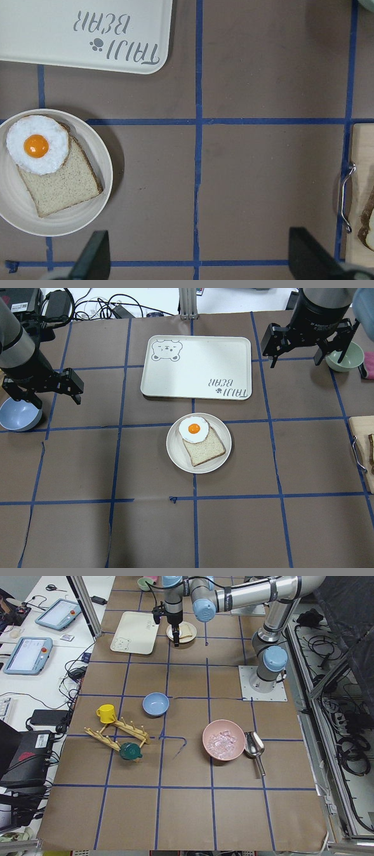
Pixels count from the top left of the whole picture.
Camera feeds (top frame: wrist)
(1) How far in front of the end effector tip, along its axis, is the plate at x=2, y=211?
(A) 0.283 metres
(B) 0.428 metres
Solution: (A) 0.283 metres
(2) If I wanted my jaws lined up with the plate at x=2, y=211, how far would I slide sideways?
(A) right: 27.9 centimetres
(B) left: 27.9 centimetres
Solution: (B) left: 27.9 centimetres
